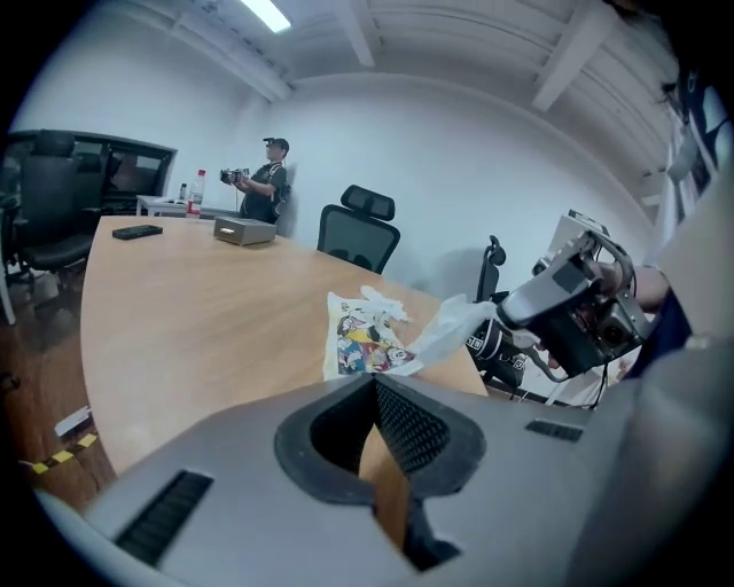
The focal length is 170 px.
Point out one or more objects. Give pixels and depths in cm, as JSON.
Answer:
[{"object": "person", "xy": [271, 178], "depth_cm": 131.0}, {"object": "pack", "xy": [364, 336], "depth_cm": 19.2}]

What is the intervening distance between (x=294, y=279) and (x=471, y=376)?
40.1 cm

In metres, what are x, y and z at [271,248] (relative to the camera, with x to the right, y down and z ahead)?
(-0.351, -0.152, 0.561)

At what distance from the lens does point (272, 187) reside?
1.345 metres

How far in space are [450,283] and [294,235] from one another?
1.652 metres

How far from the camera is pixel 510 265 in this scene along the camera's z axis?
4.187ft

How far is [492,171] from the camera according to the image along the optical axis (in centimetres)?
113.7

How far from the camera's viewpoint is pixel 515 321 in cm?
9.8

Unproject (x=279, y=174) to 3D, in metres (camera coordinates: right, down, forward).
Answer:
(-0.859, -1.104, 1.355)

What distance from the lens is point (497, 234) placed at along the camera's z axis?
1.258 metres

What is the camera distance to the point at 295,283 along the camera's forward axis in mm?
353

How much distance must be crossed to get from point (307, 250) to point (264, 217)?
45.27 inches

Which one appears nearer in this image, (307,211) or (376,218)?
(376,218)

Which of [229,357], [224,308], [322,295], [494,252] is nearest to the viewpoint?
[229,357]

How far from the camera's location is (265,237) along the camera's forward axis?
0.600 metres

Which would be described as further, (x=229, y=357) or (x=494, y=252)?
(x=494, y=252)

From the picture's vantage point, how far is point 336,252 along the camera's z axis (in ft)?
3.529

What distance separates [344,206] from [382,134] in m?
0.995
